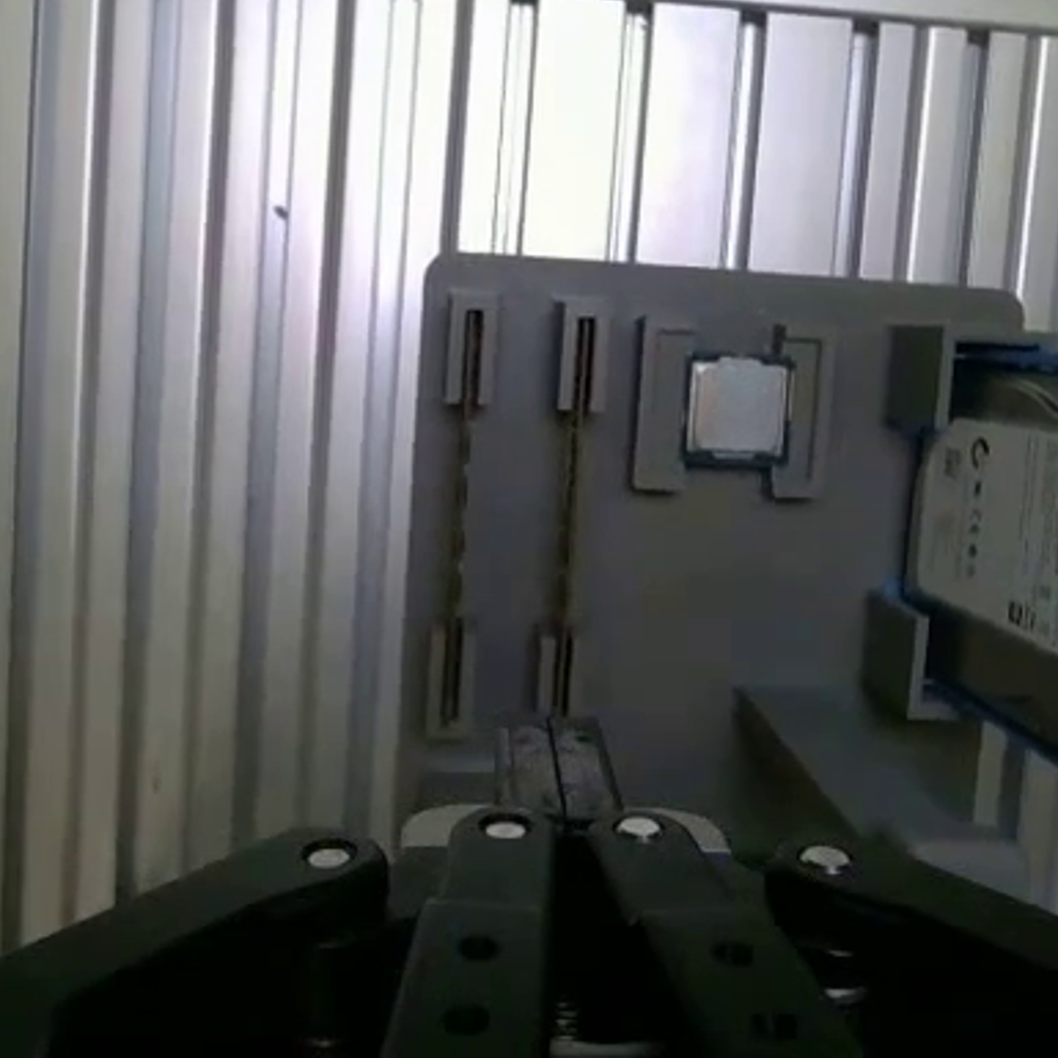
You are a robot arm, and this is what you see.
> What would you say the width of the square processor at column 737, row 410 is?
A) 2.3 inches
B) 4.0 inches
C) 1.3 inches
C
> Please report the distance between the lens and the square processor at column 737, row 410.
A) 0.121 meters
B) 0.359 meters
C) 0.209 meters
B
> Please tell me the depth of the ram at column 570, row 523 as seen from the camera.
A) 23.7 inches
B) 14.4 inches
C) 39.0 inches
B
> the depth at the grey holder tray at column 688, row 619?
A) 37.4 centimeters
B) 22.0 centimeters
A
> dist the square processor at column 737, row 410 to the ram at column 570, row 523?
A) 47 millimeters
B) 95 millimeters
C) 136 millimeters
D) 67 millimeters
D
